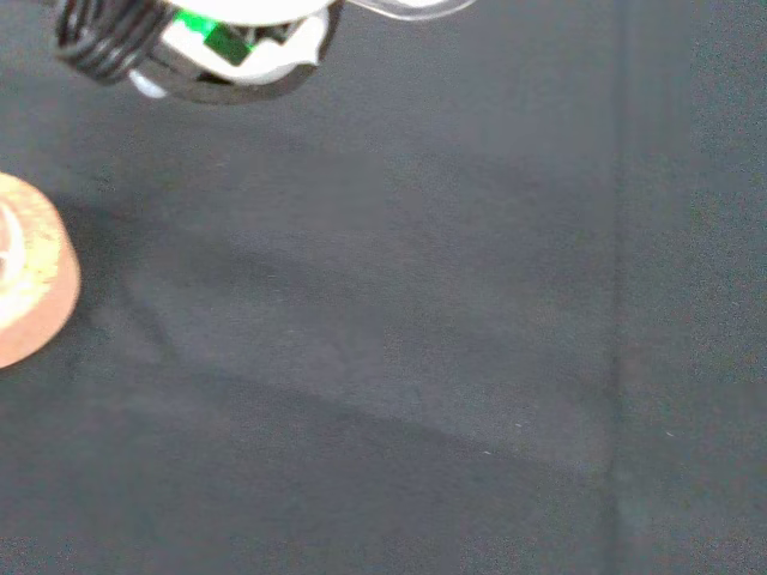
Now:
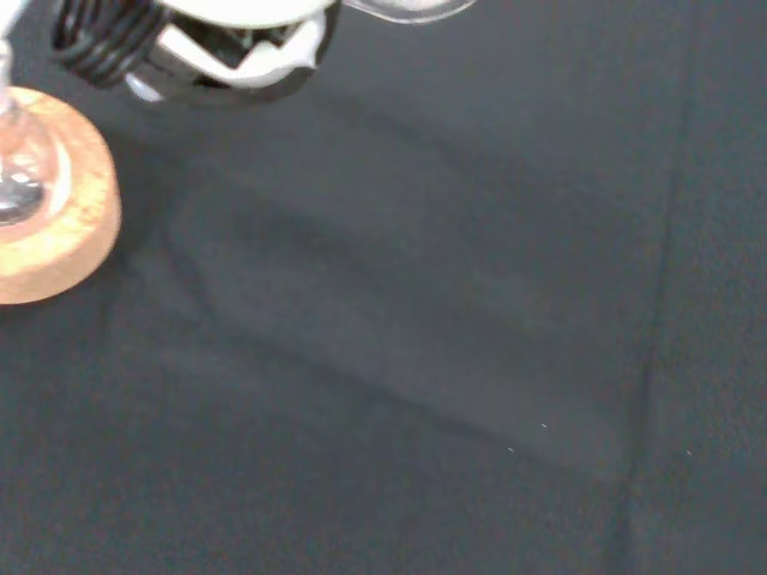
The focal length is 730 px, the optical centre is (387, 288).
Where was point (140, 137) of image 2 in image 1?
[92, 200]
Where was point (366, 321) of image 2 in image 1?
[330, 345]
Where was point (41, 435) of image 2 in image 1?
[18, 495]
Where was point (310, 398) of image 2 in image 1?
[283, 426]
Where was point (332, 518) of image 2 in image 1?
[316, 541]
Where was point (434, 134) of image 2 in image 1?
[378, 162]
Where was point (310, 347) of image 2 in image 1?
[278, 378]
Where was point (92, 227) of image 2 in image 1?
[48, 286]
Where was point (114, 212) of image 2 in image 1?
[71, 272]
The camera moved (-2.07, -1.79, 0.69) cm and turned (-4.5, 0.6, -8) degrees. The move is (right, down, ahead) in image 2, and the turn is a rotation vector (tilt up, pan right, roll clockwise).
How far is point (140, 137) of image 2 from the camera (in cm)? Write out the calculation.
In image 1: (92, 200)
Lens distortion: small
With the camera's turn undone = (92, 200) rotated by (4.5, -0.6, 8) degrees = (98, 99)
Parallax in x = 98 - 140 = -42 px
Pixels from centre = 98 - 387 = -289 px
Depth = (focal length * move right - pixels from centre * move ahead) / parallax = (730 * (-2.07) - (-289) * 0.69) / (-42) = (-1511.1 - (-199.41)) / (-42) = -1311.69 / (-42) = 31.2 cm
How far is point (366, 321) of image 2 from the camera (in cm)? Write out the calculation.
In image 1: (330, 345)
Lens distortion: small
With the camera's turn undone = (330, 345) rotated by (4.5, -0.6, 8) degrees = (319, 279)
Parallax in x = 319 - 366 = -47 px
Pixels from centre = 319 - 387 = -68 px
Depth = (focal length * move right - pixels from centre * move ahead) / parallax = (730 * (-2.07) - (-68) * 0.69) / (-47) = (-1511.1 - (-46.92)) / (-47) = -1464.18 / (-47) = 31.2 cm
